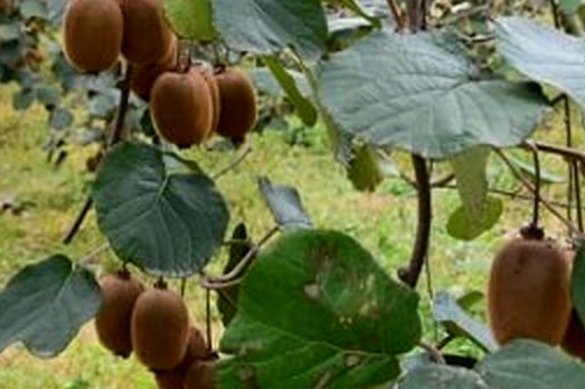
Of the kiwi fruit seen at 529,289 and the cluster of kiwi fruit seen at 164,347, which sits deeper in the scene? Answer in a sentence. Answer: My answer is the cluster of kiwi fruit.
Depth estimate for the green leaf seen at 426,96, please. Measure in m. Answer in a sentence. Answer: I'd say 1.29 metres.
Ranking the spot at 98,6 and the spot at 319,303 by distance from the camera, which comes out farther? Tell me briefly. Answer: The spot at 98,6, I'd say.
